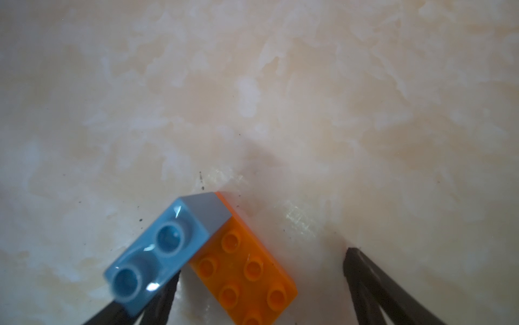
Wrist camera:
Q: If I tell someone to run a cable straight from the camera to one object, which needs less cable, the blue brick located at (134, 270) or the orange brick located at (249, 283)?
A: the blue brick
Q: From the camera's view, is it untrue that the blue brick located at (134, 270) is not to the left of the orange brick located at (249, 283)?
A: yes
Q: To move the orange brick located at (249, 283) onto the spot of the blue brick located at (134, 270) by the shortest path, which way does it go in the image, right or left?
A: left
